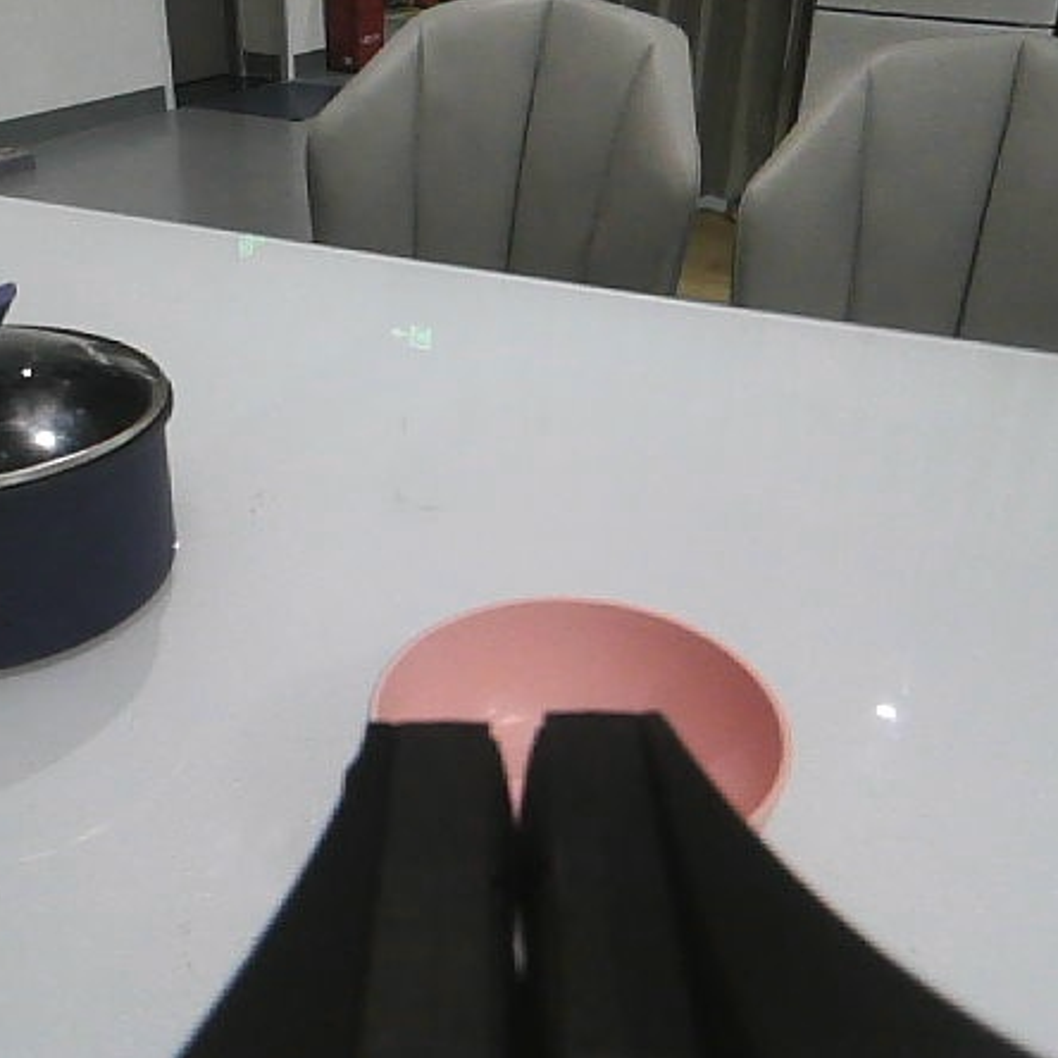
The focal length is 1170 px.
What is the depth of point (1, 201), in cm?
111.0
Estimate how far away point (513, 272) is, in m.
1.489
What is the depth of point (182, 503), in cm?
60.6
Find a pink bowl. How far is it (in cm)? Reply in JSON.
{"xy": [503, 666], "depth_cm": 42.9}
